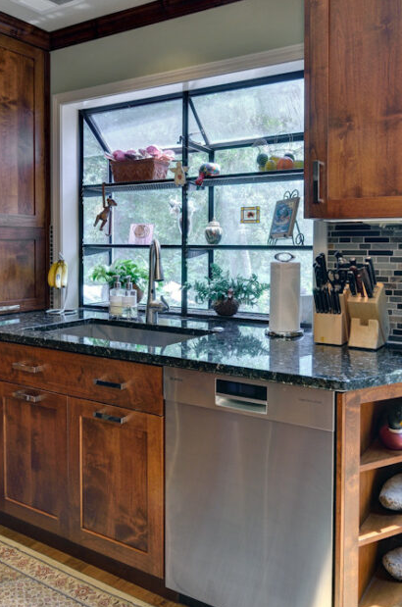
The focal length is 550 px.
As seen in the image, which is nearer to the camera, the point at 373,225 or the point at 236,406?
the point at 236,406

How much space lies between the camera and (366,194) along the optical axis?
1.89m

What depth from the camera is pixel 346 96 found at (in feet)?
6.22

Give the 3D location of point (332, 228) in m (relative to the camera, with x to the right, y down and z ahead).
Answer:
(0.57, -0.32, 2.31)

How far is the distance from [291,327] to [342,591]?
95cm

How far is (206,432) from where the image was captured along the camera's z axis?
1.92 meters

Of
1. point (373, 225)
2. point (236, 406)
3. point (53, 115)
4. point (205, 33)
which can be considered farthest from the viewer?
point (53, 115)

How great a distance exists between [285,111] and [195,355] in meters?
1.40

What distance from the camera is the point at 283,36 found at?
2382mm

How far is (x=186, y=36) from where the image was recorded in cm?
268

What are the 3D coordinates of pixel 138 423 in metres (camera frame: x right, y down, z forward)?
(-0.23, 0.44, 2.10)

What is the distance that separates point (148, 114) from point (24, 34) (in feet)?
2.78

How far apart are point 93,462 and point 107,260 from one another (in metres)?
1.45

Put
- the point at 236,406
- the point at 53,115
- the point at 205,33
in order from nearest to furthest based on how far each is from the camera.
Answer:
the point at 236,406 < the point at 205,33 < the point at 53,115

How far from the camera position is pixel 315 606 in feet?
5.71

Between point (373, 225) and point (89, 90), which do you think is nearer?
point (373, 225)

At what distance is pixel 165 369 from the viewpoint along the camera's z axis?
200 centimetres

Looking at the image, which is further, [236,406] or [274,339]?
[274,339]

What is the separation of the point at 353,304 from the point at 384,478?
2.20 ft

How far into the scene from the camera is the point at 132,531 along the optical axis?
2.18m

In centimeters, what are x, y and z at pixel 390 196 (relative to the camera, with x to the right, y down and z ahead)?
(66, -37, 184)

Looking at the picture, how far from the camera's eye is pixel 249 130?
2766 mm

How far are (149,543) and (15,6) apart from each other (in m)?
2.70
